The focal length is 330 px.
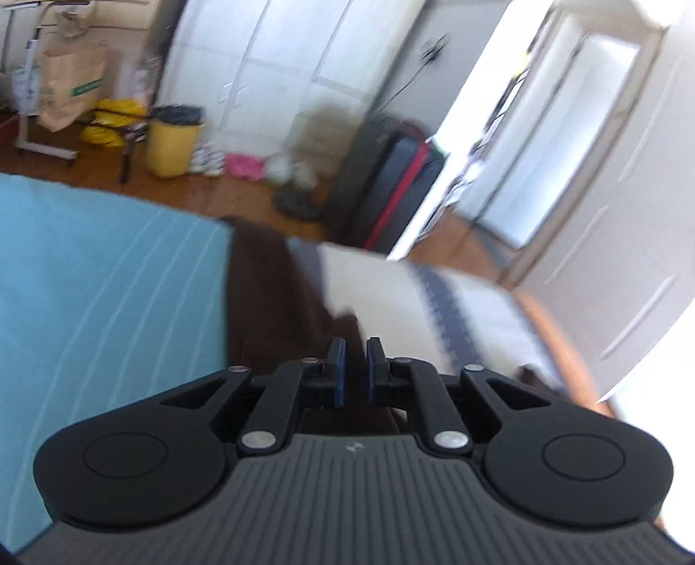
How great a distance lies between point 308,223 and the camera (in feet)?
4.222

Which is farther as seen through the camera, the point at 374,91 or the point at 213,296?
the point at 374,91

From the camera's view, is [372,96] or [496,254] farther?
[496,254]

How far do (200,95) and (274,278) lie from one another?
4.404 ft

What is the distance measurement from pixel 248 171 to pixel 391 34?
960 mm

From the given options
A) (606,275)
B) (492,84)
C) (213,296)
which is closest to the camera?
(213,296)

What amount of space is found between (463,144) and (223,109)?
1045mm

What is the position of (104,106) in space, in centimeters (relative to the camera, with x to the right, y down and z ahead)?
(-107.2, -75.8, 97.4)

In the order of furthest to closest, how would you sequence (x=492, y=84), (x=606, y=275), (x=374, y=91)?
1. (x=374, y=91)
2. (x=606, y=275)
3. (x=492, y=84)

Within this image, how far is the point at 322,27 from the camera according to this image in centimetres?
112.7

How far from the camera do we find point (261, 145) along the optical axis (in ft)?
4.781

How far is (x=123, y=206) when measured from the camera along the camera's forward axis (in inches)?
11.70

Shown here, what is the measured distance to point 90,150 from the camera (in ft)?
3.280

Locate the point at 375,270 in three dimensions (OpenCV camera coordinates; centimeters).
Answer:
(3.4, -1.5, 40.2)

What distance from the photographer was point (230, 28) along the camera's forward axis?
100.5 cm

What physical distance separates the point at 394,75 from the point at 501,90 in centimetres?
63.8

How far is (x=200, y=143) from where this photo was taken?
1.227 meters

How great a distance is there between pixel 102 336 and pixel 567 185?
1.940 m

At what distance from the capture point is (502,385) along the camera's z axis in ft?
0.267

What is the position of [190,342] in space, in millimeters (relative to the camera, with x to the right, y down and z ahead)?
(-119, 46, 226)

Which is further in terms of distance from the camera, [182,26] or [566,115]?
[566,115]

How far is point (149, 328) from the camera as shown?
8.54 inches

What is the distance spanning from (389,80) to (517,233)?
1468mm
